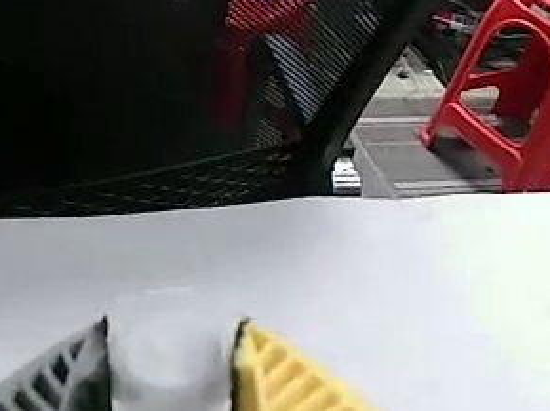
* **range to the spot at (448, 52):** 215.9 centimetres
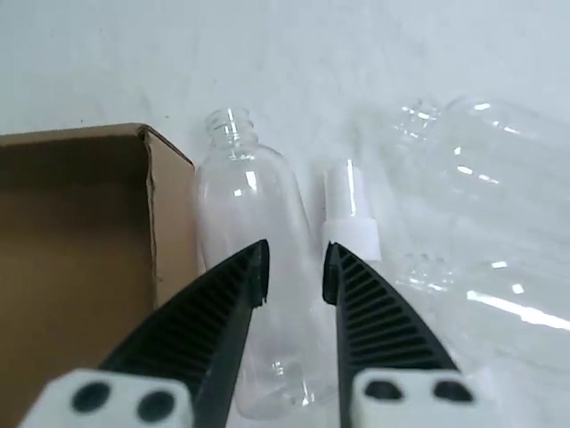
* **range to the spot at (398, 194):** 17.3 centimetres
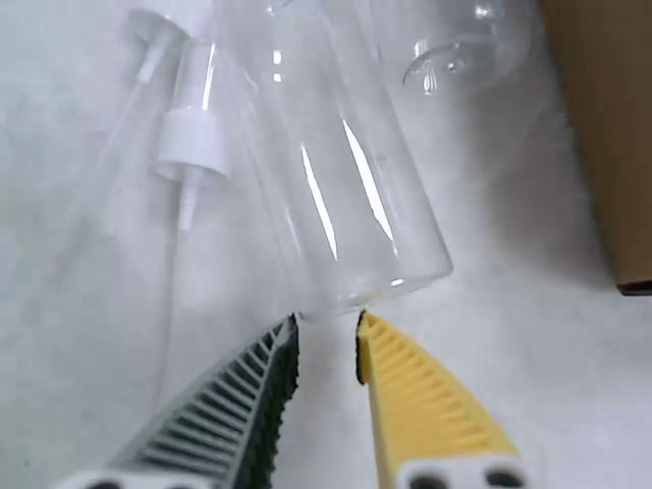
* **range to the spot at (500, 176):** 15.8 centimetres
